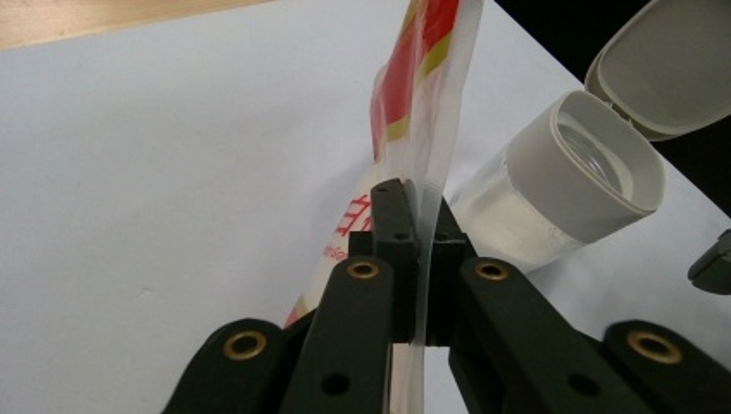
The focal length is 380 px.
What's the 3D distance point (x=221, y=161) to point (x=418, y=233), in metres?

0.173 metres

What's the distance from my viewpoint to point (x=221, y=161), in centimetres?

22.5 centimetres

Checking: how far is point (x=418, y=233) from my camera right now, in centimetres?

8.8 centimetres

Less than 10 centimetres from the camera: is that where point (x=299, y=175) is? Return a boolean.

False

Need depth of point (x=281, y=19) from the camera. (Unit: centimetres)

30.8 centimetres

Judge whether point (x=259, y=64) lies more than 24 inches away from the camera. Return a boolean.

False

